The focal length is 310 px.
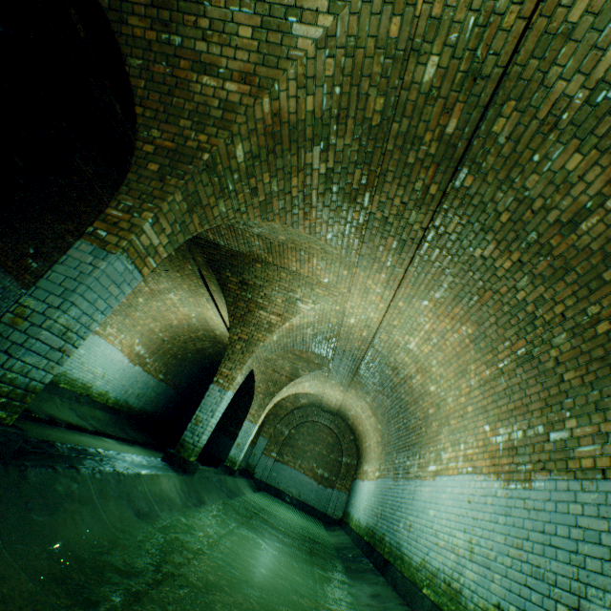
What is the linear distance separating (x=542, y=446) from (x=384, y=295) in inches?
128

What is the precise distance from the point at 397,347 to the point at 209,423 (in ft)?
15.1

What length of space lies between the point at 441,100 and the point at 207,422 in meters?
6.98

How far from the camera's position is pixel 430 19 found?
252cm

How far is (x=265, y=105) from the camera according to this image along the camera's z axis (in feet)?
10.2

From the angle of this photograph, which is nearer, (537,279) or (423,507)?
(537,279)

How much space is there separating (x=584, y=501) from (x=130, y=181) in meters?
5.17

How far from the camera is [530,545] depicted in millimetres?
2943

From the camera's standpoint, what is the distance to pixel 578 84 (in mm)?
2430

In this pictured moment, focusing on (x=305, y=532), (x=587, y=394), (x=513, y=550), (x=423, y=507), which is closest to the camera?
(x=587, y=394)

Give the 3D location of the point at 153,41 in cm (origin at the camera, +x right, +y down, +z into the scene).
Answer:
(-161, -280, 324)

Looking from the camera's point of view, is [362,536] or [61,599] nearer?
[61,599]

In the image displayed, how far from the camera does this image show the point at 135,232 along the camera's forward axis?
9.71 feet

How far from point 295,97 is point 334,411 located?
568 inches

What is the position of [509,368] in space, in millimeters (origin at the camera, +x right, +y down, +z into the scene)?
(2692, 826, 4035)

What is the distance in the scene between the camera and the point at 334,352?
9.12 meters

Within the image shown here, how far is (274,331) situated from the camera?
24.5ft

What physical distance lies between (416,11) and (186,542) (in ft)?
19.9

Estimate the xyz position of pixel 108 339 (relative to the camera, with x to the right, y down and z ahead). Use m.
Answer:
(-6.34, 1.09, 9.83)

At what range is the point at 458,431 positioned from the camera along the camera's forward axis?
521 centimetres

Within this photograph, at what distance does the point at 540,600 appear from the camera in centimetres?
262

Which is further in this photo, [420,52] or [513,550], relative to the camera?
[513,550]

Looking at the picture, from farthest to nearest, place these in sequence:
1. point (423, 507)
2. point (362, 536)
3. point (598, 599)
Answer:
1. point (362, 536)
2. point (423, 507)
3. point (598, 599)
